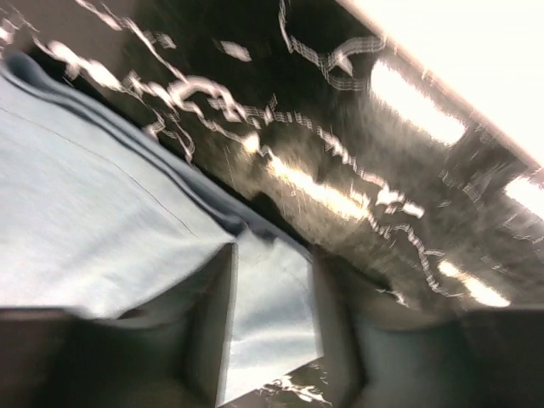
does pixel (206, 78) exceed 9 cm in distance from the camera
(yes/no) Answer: Yes
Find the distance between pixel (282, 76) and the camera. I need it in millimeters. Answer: Its depth is about 135 mm.
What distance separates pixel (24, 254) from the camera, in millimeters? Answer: 228 mm from the camera.
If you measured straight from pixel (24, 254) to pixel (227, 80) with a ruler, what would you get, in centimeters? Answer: 19.8 cm or so.
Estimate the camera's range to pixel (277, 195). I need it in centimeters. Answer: That's 17.2 cm.
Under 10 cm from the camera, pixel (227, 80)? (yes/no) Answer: No
